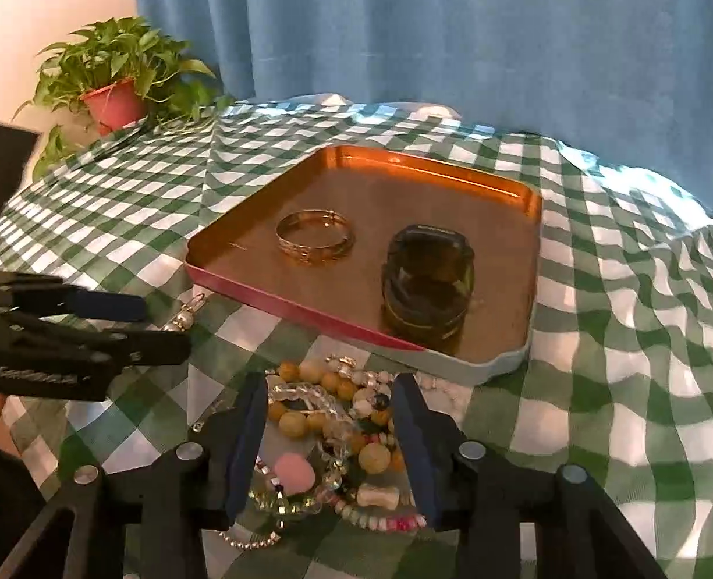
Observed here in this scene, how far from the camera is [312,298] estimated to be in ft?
0.783

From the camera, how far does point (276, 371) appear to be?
185 millimetres

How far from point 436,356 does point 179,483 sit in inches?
5.39

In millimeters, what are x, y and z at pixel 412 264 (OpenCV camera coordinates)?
(35, -15, 220)

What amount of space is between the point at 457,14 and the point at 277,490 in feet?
1.976

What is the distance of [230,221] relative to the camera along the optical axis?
29.6 centimetres

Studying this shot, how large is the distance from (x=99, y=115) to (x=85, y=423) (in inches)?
27.10

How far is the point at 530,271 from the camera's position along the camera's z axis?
0.819ft

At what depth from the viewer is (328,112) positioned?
61.6 centimetres

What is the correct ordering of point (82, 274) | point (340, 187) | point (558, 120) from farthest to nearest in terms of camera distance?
point (558, 120)
point (340, 187)
point (82, 274)

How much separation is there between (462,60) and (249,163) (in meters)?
0.356

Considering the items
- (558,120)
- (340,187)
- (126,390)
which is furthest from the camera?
(558,120)

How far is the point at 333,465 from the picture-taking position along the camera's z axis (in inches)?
5.54

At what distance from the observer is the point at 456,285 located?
0.721ft

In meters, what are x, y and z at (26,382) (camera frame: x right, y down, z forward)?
(-0.123, 0.036, 0.088)

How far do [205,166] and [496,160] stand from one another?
1.269ft

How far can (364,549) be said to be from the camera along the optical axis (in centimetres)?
11.7

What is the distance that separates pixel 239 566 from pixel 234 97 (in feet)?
2.552

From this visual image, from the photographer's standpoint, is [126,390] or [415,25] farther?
[415,25]

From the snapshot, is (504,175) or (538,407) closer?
(538,407)

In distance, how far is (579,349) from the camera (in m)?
0.190

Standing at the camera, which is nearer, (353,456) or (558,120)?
(353,456)

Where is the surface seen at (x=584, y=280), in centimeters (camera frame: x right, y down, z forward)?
(18.1, -0.7, 24.2)
